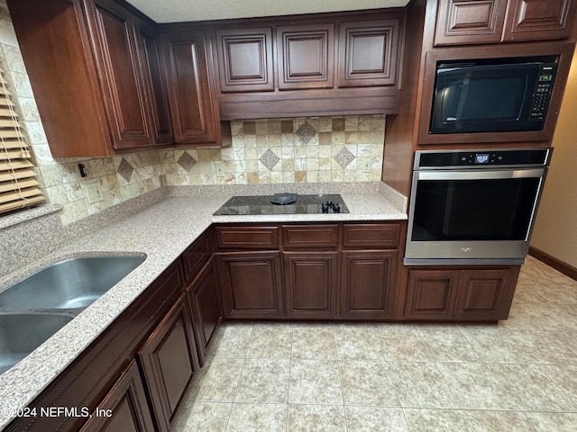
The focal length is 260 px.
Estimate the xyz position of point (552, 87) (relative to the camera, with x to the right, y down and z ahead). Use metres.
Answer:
(1.43, -0.70, 1.42)

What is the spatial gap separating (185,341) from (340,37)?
81.6 inches

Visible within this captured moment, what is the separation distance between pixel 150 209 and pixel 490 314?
2.65m

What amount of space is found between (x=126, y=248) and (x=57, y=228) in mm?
412

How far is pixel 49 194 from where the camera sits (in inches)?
52.9

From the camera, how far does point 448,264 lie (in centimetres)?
176

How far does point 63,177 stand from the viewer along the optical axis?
1.42 metres

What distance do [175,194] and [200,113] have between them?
0.84m

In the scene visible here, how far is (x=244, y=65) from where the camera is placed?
1.80 m

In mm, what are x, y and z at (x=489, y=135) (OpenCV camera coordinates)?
(1157, -463, 1499)

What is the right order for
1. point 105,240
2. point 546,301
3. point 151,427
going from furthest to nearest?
point 546,301
point 105,240
point 151,427

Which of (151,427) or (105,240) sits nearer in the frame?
(151,427)

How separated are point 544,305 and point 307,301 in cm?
199

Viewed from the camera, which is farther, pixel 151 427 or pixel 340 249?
pixel 340 249

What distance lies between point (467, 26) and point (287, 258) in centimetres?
168

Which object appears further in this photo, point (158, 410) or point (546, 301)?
point (546, 301)

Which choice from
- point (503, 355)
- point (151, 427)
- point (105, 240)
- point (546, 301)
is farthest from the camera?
point (546, 301)

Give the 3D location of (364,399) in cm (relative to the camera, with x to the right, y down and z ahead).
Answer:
(43, 103, 146)

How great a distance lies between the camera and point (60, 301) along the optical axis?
1235 mm

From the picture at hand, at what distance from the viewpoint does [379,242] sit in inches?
69.6

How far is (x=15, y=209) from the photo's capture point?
1.21m

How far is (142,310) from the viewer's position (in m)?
1.02

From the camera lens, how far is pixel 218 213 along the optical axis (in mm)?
1848
